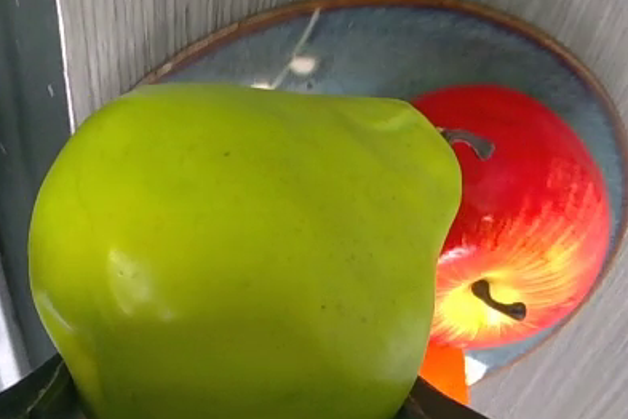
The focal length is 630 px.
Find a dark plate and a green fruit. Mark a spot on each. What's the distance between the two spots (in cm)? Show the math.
Dark plate: pixel (373, 29), depth ~ 18.4 cm
Green fruit: pixel (237, 285), depth ~ 8.6 cm
Gap in the image plane ~ 8.4 cm
Depth gap = 18.4 - 8.6 = 9.8 cm
Straight-line distance = sqrt(gap in the image plane**2 + depth gap**2) = sqrt(8.4**2 + 9.8**2) = 12.9 cm
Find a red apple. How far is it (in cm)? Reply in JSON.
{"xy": [516, 237], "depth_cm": 16.4}
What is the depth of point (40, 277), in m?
0.096
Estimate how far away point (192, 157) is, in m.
0.087
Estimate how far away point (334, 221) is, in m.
0.090
